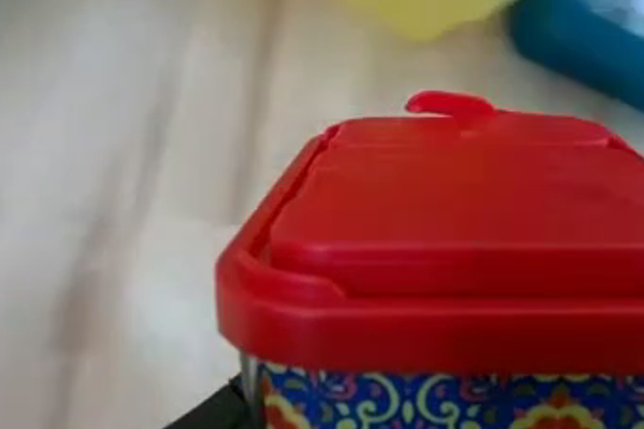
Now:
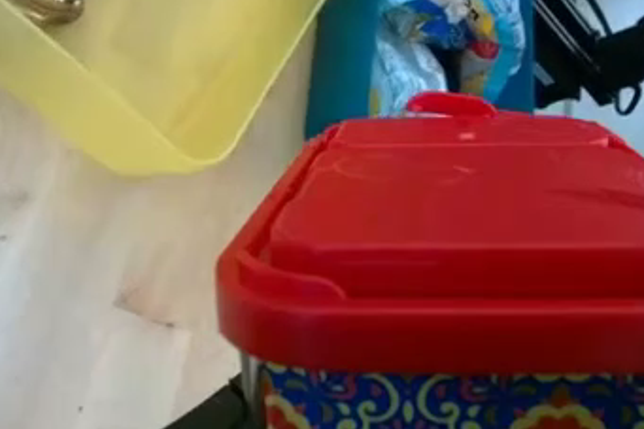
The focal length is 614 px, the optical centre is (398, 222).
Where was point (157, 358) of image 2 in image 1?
hidden
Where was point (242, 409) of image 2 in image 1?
on the gripper
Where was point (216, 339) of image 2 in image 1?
hidden
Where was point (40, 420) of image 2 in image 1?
hidden
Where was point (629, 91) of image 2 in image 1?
out of view
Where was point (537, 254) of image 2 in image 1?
on the gripper
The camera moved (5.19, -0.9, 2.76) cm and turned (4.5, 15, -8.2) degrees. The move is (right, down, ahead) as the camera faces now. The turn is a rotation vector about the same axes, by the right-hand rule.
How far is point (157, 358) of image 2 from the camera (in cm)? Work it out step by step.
Match in image 1: hidden, so can't triangulate
Estimated depth ≈ 29.9 cm
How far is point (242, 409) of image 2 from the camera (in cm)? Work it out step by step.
Match in image 1: it moves with the camera, so can't triangulate
Estimated depth ≈ 6.7 cm
